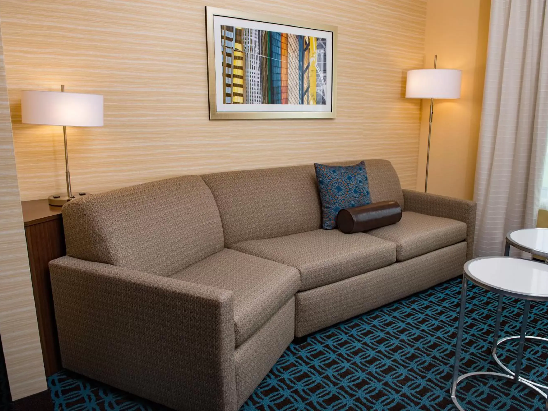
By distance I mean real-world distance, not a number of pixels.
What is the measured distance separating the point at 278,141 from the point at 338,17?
113 cm

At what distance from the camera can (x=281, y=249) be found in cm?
260

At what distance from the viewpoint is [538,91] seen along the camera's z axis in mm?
3283

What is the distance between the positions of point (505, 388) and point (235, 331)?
1.29 metres

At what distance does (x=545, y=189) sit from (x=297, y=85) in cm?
210

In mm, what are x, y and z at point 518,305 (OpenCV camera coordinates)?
(1613, 660, 2883)

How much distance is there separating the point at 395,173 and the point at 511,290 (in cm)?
211

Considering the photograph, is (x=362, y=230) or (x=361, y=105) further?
(x=361, y=105)

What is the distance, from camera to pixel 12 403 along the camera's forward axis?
5.97 feet

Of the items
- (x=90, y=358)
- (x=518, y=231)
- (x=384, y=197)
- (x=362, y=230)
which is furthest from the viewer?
(x=384, y=197)

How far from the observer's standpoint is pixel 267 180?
2987 millimetres

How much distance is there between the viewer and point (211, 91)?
295cm

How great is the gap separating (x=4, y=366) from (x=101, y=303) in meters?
0.75

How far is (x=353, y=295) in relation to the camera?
2.59 metres

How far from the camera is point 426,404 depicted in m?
1.91

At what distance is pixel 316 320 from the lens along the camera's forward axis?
2.44m

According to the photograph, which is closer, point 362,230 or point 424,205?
point 362,230

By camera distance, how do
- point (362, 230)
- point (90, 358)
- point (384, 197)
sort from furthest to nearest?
point (384, 197) > point (362, 230) > point (90, 358)

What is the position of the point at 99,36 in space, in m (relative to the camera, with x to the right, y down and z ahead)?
(-0.99, -0.96, 2.52)

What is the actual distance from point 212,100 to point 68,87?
34.9 inches

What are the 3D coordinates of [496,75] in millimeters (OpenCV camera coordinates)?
(1775, -1035, 3499)

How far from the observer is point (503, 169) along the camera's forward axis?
3.52 m

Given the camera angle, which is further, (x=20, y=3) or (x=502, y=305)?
(x=502, y=305)
